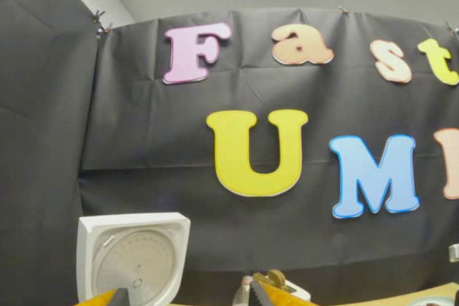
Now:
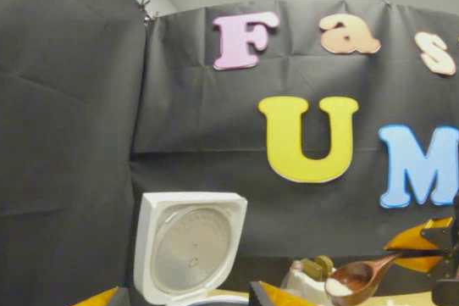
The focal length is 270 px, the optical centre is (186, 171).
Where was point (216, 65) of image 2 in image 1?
[165, 79]
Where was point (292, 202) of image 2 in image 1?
[242, 216]
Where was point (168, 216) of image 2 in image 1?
[105, 240]
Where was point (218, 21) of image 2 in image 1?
[169, 33]
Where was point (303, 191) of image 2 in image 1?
[253, 205]
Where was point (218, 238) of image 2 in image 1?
[162, 258]
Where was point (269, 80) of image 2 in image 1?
[218, 94]
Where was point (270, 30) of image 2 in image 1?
[222, 41]
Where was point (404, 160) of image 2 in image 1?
[356, 170]
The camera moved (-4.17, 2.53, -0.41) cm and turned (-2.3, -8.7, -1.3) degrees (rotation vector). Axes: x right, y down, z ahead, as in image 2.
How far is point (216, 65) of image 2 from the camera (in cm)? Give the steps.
Same point in image 1: (165, 79)
Lens distortion: too large to triangulate
Depth by eye ≈ 104.3 cm
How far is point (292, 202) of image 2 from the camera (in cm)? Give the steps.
Same point in image 1: (242, 216)
Lens distortion: too large to triangulate
Depth by eye ≈ 85.6 cm
